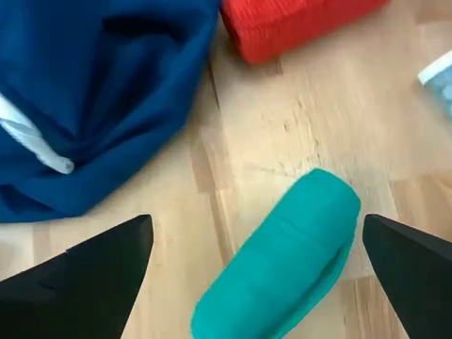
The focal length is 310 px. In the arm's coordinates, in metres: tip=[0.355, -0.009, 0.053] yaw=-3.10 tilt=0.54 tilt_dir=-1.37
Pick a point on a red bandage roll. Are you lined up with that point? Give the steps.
Red bandage roll: pixel (270, 24)
Where the gripper would land: (261, 227)
Offset right in the image ≈ 0.008 m
Offset up in the image ≈ 0.109 m
Image right, in the arm's axes = (cos(yaw), sin(yaw)) = (cos(-3.10), sin(-3.10)) = (-0.999, -0.042)
Image up, in the arm's axes = (-sin(yaw), cos(yaw)) = (0.042, -0.999)
Move = offset right × image right + offset up × image up = 0.008 × (-0.999, -0.042) + 0.109 × (0.042, -0.999) = (-0.003, -0.109) m
Target = tip + move = (0.355, -0.009) + (-0.003, -0.109) = (0.352, -0.118) m
Length of the move = √((-0.003)² + (-0.109)²) = 0.109 m
Lined up (within 0.02 m)? 0.109 ≥ 0.02, so no
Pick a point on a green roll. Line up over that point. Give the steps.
Green roll: pixel (281, 274)
Where the gripper would land: (261, 227)
Offset right in the image ≈ 0.008 m
Offset up in the image ≈ -0.022 m
Image right, in the arm's axes = (cos(yaw), sin(yaw)) = (cos(-3.10), sin(-3.10)) = (-0.999, -0.042)
Image up, in the arm's axes = (-sin(yaw), cos(yaw)) = (0.042, -0.999)
Move = offset right × image right + offset up × image up = 0.008 × (-0.999, -0.042) + (-0.022) × (0.042, -0.999) = (-0.009, 0.022) m
Target = tip + move = (0.355, -0.009) + (-0.009, 0.022) = (0.346, 0.013) m
Length of the move = √((-0.009)² + 0.022²) = 0.024 m
Lined up already (within 0.02 m)? 0.024 ≥ 0.02, so no
